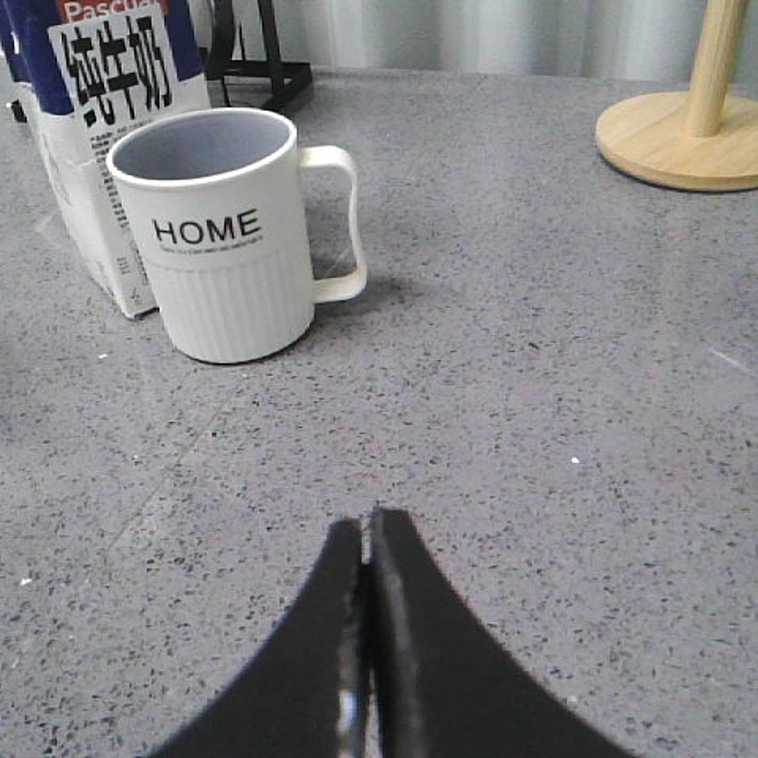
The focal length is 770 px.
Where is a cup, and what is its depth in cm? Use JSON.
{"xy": [209, 188], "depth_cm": 29.6}
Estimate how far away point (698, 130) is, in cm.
47.2
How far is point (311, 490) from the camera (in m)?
0.297
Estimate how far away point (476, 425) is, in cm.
31.7
